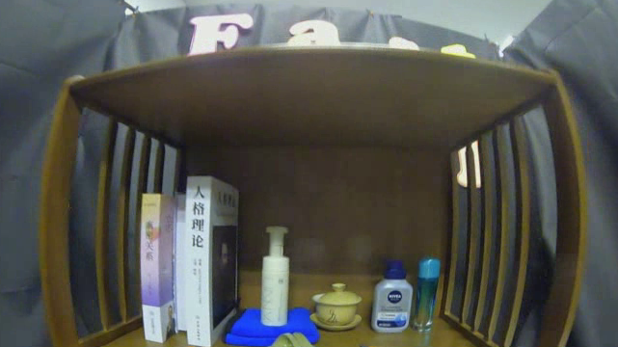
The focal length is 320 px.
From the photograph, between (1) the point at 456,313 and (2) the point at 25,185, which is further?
(2) the point at 25,185

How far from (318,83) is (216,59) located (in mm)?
117

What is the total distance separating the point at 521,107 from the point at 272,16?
1.272 metres

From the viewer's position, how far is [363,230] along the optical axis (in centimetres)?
56.2

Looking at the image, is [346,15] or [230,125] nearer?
[230,125]

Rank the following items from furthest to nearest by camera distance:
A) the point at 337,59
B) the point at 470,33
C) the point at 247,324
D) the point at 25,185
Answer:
the point at 470,33, the point at 25,185, the point at 247,324, the point at 337,59

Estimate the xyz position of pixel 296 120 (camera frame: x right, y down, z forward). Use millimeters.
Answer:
(-17, -92, 464)

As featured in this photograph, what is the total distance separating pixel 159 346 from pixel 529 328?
3.541ft

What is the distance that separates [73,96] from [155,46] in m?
1.047

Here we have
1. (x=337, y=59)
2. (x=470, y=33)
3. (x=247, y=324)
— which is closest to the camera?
(x=337, y=59)

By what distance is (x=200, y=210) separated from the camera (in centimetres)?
39.1

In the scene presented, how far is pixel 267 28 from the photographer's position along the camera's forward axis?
1255mm

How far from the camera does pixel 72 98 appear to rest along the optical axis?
0.297 metres

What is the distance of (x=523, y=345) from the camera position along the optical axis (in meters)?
0.722

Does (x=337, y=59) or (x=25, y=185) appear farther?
(x=25, y=185)

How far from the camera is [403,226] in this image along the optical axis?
0.558 meters

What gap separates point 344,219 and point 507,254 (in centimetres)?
30.0

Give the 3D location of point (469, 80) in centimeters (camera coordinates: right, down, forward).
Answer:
(17.5, -12.5, 30.5)

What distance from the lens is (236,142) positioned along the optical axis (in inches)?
22.63

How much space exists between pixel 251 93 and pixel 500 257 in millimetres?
396

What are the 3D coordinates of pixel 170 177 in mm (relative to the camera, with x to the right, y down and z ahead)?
(-261, 2, 559)

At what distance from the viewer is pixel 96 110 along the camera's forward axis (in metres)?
0.356

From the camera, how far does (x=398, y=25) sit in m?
1.308
